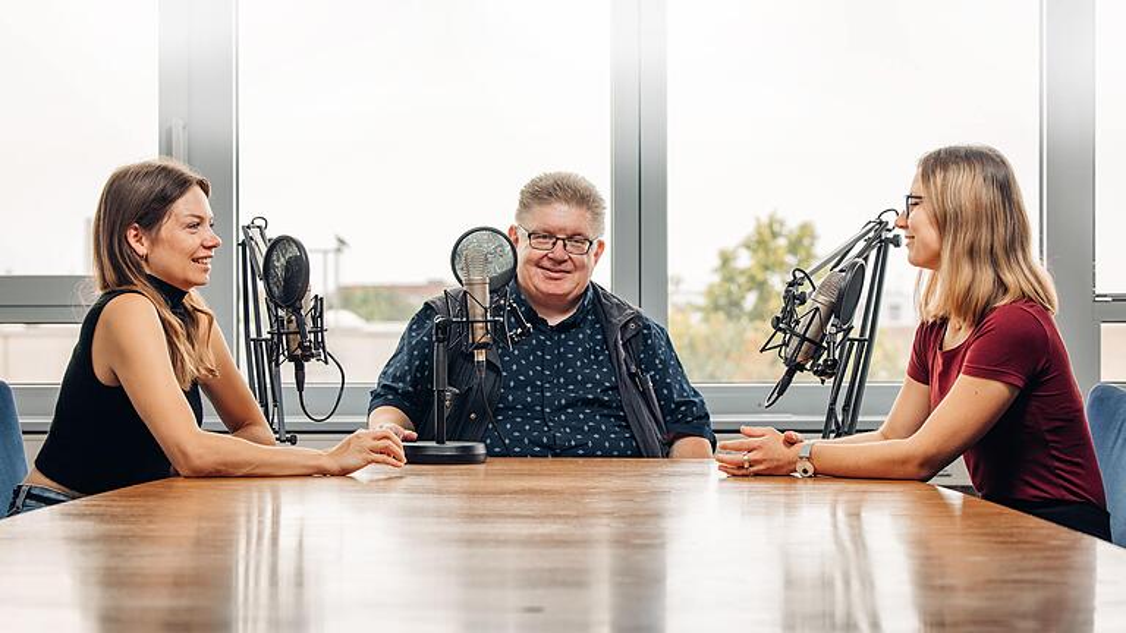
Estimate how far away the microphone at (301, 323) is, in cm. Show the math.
Edges: (310, 289), (309, 355)
Real size across the line of sight ≈ 14.9 cm
Size in pixels = √((310 − 309)² + (355 − 289)²) = 66 px
Focal length ≈ 1300 px
Depth = focal length × real size ÷ size in pixels = 1300 × 14.9 ÷ 66 = 293.5 cm
